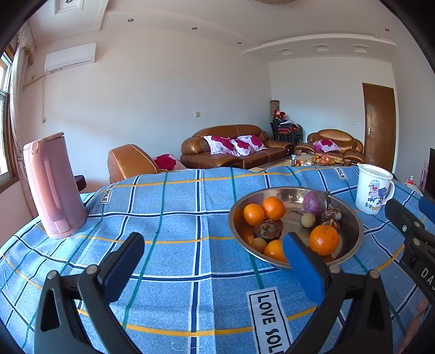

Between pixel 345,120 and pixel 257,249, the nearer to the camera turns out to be pixel 257,249.
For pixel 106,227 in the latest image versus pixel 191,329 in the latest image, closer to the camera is pixel 191,329 in the latest image.
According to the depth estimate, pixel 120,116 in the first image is 197.3 cm from the camera.
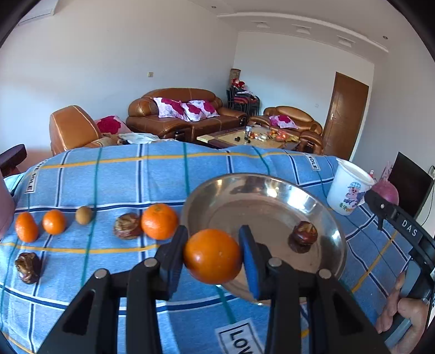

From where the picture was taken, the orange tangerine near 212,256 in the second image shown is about 8.6 cm away.
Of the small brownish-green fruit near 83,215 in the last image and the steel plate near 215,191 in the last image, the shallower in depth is the small brownish-green fruit.
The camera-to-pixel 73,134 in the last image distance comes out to 76.9 cm.
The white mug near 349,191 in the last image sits 26.8 cm from the camera.
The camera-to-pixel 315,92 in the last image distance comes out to 315.1 cm.
